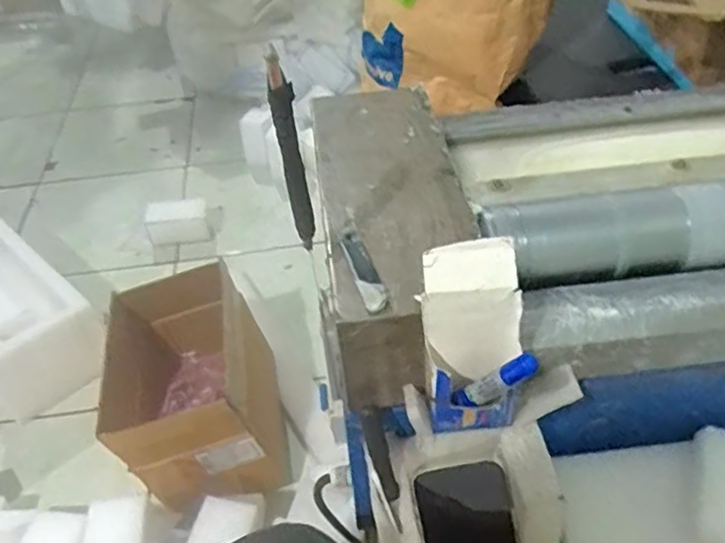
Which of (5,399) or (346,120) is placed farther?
(5,399)

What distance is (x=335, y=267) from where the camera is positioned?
1.823 ft

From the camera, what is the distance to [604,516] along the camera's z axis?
0.61 metres

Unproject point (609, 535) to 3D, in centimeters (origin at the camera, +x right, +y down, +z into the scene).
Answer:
(22.2, 23.8, 60.2)

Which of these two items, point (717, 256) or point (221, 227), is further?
point (221, 227)

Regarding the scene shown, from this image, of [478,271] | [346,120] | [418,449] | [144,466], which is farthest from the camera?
[144,466]

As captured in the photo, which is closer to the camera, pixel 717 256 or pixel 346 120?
pixel 717 256

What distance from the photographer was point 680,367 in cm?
58.6

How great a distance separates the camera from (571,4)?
1424 millimetres

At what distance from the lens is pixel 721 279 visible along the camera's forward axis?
58.1 centimetres

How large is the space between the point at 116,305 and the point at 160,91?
119.4 centimetres

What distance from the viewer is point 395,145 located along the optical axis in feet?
2.22

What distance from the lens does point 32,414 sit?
1268 mm

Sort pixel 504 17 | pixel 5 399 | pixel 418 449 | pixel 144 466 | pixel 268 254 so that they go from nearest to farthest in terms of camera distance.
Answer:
pixel 418 449 < pixel 144 466 < pixel 504 17 < pixel 5 399 < pixel 268 254

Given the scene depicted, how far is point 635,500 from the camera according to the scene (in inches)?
24.17

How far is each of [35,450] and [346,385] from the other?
91.6cm

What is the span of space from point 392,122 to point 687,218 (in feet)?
0.99

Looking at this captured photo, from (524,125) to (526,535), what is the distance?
459mm

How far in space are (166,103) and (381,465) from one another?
183.2 cm

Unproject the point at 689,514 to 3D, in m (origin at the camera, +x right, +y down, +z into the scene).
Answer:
(0.294, 0.218, 0.601)

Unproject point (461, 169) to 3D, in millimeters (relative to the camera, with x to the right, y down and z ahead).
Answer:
(100, -103, 675)

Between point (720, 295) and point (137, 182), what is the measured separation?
1684 mm

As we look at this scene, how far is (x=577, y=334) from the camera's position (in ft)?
1.81
